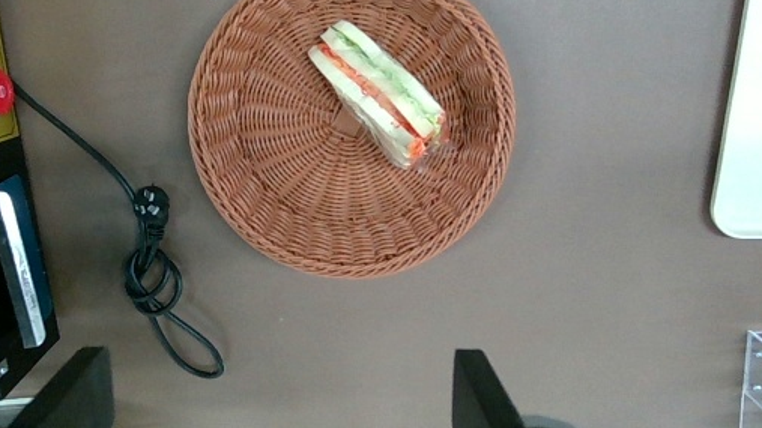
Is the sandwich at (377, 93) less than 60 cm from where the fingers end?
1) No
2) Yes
2
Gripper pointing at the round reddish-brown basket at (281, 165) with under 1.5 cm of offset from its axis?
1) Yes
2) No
2
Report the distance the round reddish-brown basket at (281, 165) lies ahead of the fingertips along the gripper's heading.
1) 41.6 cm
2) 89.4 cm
1
